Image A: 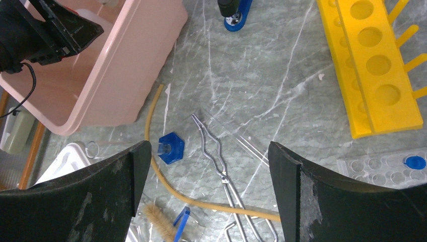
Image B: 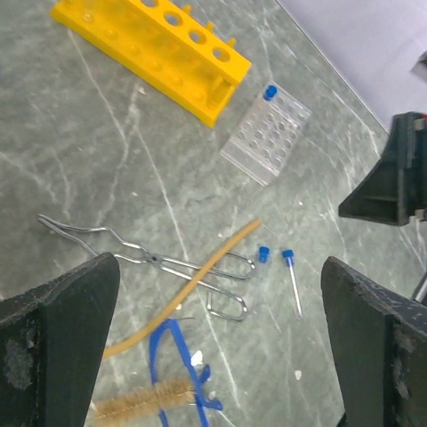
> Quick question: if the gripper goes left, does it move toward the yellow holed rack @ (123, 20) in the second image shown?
yes
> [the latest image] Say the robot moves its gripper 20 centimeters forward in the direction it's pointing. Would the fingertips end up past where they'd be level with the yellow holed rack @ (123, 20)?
no
